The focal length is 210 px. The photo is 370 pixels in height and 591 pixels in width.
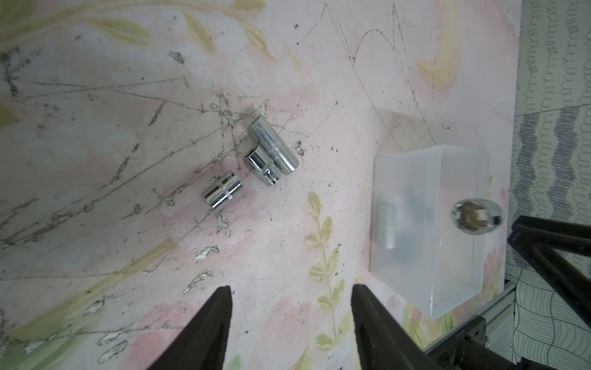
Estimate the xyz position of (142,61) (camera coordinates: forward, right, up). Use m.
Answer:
(0.130, -0.094, 0.070)

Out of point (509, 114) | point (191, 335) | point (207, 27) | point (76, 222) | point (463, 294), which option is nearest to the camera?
point (191, 335)

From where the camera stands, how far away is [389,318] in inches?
2.87

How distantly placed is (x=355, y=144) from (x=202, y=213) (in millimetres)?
165

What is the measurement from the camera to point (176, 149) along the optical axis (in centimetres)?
14.2

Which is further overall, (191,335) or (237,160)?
(237,160)

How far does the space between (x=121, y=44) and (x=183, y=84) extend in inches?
1.45

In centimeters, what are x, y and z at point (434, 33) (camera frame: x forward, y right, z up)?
(29.3, 20.4, 19.5)

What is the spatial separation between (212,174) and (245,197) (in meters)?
0.03

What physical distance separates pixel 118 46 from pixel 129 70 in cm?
1.3

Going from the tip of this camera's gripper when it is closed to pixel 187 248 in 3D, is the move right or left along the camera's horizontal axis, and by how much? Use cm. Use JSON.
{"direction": "left", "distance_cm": 7.4}

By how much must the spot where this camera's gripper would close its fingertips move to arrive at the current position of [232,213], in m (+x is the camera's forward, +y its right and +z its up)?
(0.067, -0.046, 0.026)

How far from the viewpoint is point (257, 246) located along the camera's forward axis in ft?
0.57

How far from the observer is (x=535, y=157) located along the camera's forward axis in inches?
19.62

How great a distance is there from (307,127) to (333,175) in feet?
0.17

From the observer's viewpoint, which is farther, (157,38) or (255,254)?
(255,254)

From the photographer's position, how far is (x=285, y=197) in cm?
18.5

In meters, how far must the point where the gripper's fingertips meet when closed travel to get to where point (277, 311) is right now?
0.11

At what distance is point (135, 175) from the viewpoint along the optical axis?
0.13 meters

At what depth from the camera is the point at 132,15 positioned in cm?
12.7

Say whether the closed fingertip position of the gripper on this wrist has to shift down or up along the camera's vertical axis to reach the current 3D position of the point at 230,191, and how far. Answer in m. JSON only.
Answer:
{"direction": "up", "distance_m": 0.043}

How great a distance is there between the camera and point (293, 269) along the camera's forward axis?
7.59 inches

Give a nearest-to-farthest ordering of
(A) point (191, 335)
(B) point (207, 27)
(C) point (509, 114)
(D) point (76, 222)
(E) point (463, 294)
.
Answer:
1. (A) point (191, 335)
2. (D) point (76, 222)
3. (B) point (207, 27)
4. (E) point (463, 294)
5. (C) point (509, 114)

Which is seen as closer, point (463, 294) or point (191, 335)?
point (191, 335)

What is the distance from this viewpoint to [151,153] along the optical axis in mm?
135

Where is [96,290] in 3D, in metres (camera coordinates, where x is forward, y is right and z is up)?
(0.124, -0.117, -0.062)

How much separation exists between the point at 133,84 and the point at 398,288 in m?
0.27
